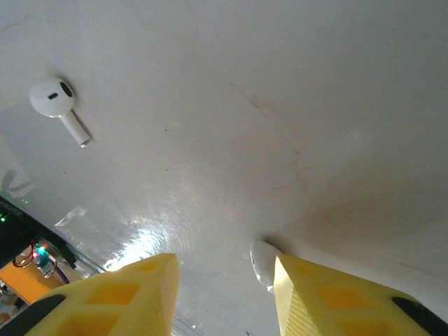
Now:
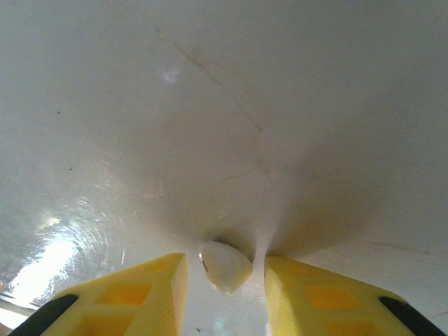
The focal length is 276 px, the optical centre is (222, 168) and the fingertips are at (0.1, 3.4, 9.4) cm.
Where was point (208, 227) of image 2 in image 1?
[259, 227]
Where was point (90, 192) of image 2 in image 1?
[177, 189]
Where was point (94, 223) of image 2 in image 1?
[176, 214]
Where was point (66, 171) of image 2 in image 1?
[163, 171]
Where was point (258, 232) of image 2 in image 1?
[299, 233]
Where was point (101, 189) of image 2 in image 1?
[184, 187]
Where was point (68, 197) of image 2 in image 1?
[161, 191]
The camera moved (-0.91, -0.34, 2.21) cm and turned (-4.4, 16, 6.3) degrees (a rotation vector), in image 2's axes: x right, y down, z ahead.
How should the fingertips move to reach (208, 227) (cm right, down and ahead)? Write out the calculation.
In image 1: (259, 227)
Lens distortion: small
Corrected for the turn = (259, 227) rotated by (4.4, -16, -6.3) degrees = (187, 205)
Disparity in y = 205 - 227 = -22 px
Pixels from centre = 205 - 168 = 37 px
Depth = (focal length * move down - pixels from centre * move ahead) / disparity = (276 * (-0.34) - 37 * 2.21) / (-22) = (-93.84 - 81.77) / (-22) = -175.61 / (-22) = 8.0 cm
Right of the camera = (x - centre x) * depth / focal length = (208 - 222) * 8.0 / 276 = -0.4 cm
Down from the camera = (y - centre y) * depth / focal length = (227 - 168) * 8.0 / 276 = 1.7 cm
Offset = (right, down, depth) - fingertips = (-0.4, 1.7, 8.0) - (0.1, 3.4, 9.4) = (-0.5, -1.7, -1.4) cm
If I closed now, would that point be between the fingertips? no
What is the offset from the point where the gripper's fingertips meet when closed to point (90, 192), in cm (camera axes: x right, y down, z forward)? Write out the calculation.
In image 1: (177, 189)
Lens distortion: small
Corrected for the turn = (177, 189) rotated by (4.4, -16, -6.3) degrees = (94, 178)
Disparity in y = 178 - 192 = -14 px
Pixels from centre = 178 - 168 = 10 px
Depth = (focal length * move down - pixels from centre * move ahead) / disparity = (276 * (-0.34) - 10 * 2.21) / (-14) = (-93.84 - 22.1) / (-14) = -115.94 / (-14) = 8.3 cm
Right of the camera = (x - centre x) * depth / focal length = (90 - 222) * 8.3 / 276 = -4.0 cm
Down from the camera = (y - centre y) * depth / focal length = (192 - 168) * 8.3 / 276 = 0.7 cm
Offset = (right, down, depth) - fingertips = (-4.0, 0.7, 8.3) - (0.1, 3.4, 9.4) = (-4.1, -2.7, -1.1) cm
If I closed now, would that point be between the fingertips? no
